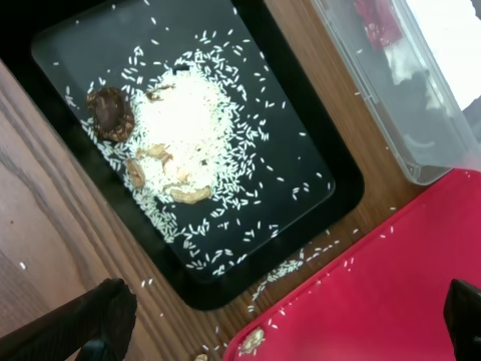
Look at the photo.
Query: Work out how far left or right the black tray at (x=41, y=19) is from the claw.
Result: left: 18.9 cm
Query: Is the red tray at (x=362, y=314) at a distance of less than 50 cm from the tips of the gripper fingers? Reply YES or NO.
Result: YES
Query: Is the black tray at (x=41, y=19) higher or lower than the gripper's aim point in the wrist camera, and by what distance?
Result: up: 7.5 cm
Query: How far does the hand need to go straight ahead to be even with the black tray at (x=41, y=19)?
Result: 20.3 cm
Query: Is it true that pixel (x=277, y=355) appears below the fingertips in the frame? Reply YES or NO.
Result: YES
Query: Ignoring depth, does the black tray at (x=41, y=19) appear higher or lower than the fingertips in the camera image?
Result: higher
